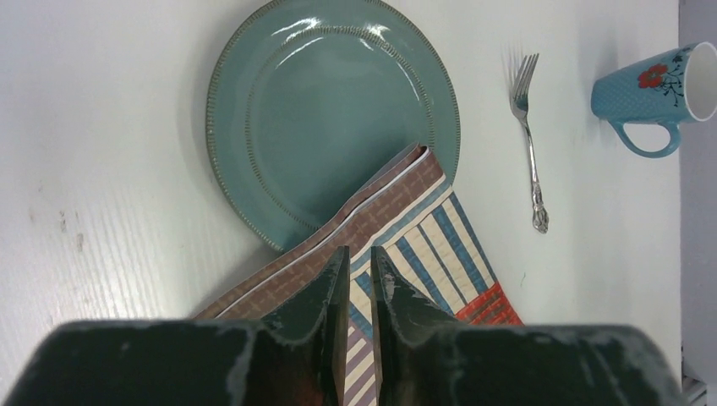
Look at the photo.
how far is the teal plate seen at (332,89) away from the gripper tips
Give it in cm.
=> 18.8
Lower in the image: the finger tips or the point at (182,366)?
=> the point at (182,366)
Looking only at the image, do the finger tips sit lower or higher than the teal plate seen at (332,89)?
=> lower
